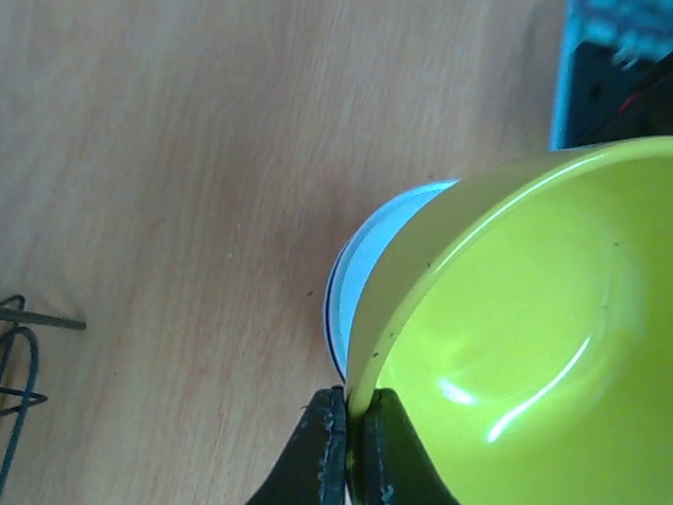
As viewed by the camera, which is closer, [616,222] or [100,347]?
[616,222]

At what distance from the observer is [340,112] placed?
317 millimetres

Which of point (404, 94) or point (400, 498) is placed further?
point (404, 94)

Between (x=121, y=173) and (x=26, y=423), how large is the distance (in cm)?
14.8

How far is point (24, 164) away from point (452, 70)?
283mm

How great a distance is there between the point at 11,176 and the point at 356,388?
28.6 cm

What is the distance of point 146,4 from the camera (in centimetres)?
31.3

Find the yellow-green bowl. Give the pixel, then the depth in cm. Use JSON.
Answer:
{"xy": [574, 348], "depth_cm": 14.7}

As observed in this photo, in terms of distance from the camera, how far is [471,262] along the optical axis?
13.4cm

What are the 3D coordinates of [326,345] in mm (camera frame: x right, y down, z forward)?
(-6, 56, 290)

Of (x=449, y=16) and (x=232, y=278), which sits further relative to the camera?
(x=449, y=16)

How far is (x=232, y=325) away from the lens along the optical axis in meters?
0.285

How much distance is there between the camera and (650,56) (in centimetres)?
34.7

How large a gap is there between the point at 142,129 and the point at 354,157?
0.134 meters

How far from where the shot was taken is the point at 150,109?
30.1 centimetres

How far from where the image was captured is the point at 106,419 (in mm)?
268

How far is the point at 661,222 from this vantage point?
11.9cm

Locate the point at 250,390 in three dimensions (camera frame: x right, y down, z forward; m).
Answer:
(-0.050, 0.080, 0.280)
